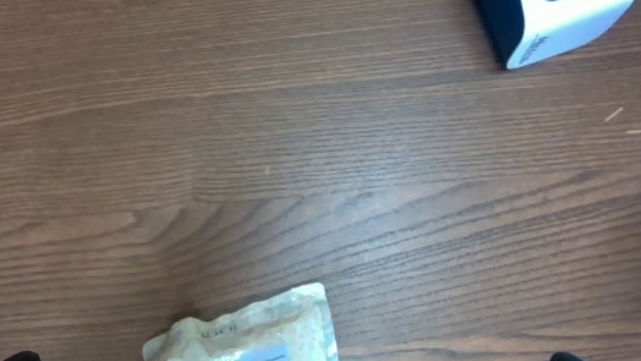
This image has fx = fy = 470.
quick q: pixel (342,31) farther from cam than pixel (223,347)?
[a] Yes
[b] No
-> [a]
what is distance of pixel (70,152) to the camera
[a] 36 cm
[b] 72 cm
-> [a]
Now find how far pixel (631,181) is from pixel (342,31).
[a] 26 cm
[b] 49 cm
[c] 91 cm
[d] 14 cm
-> [a]
Pixel (631,181) — depth?
[a] 72 cm
[b] 39 cm
-> [b]
Would you say pixel (100,51) lies more than 52 cm from where the camera is?
[a] Yes
[b] No
-> [b]
